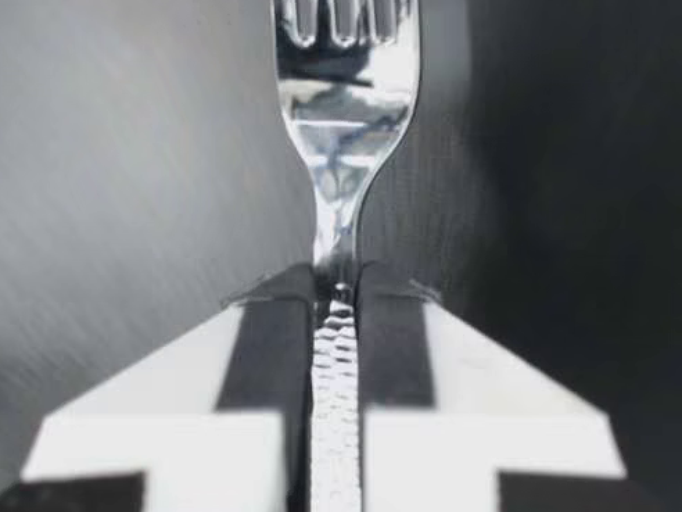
For this image, determine the depth of point (42, 268).
A: 58.8 centimeters
B: 23.8 centimeters
C: 37.4 centimeters
B
What is the depth value of point (179, 294)?
A: 52.5 centimeters
B: 23.2 centimeters
C: 34.9 centimeters
B
So how far is point (440, 81) from point (68, 149)?
A: 9.7 centimeters
B: 13.7 centimeters
C: 19.4 centimeters
A
